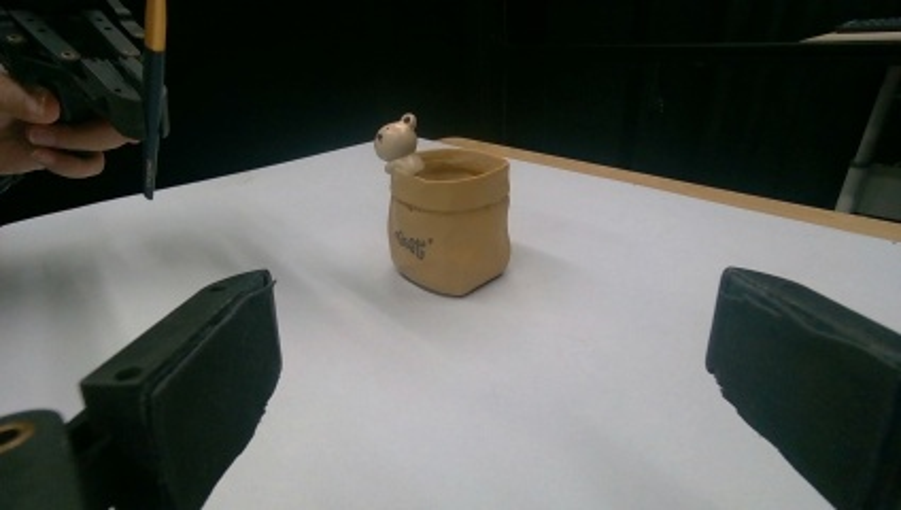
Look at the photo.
Can I get the width of the tan sack-shaped pot? (in metres)
=> 0.08 metres
What is the distance between the tan sack-shaped pot located at (449,239) and the pen located at (151,77), measured point to point? (in metres)
=> 0.17 metres
Which is at a greater distance from the camera, the tan sack-shaped pot or the pen?
=> the tan sack-shaped pot
